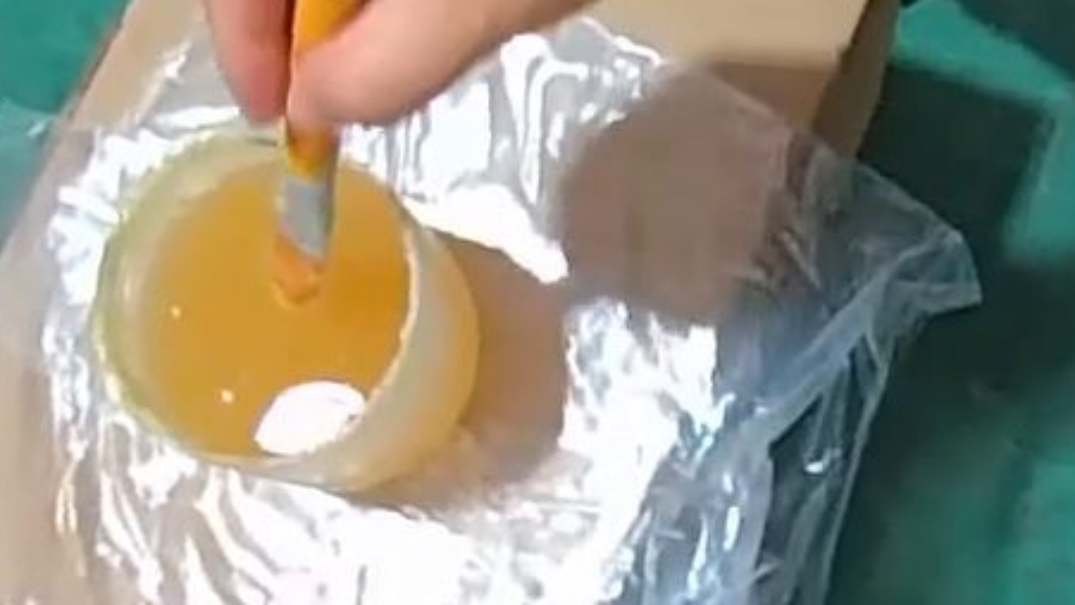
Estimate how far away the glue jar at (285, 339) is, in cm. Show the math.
Opposite edges: (95, 320), (480, 320)
Actual size ~ 11.6 cm
Size in the image = 480 - 95 = 385 px
Focal length ~ 1530 px
Distance = focal length * actual size / size in the image = 1530 * 11.6 / 385 = 46.1 cm
